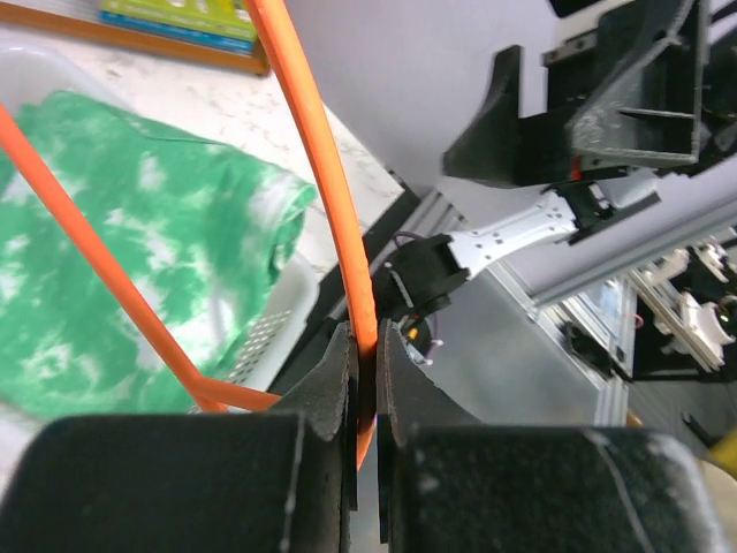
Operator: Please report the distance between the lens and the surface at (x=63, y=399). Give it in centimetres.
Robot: 34.4
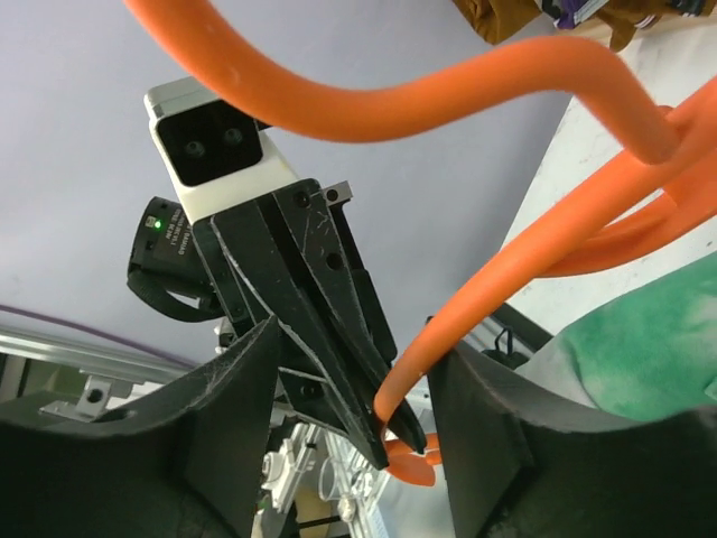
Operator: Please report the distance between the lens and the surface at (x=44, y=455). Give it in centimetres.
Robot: 4.3
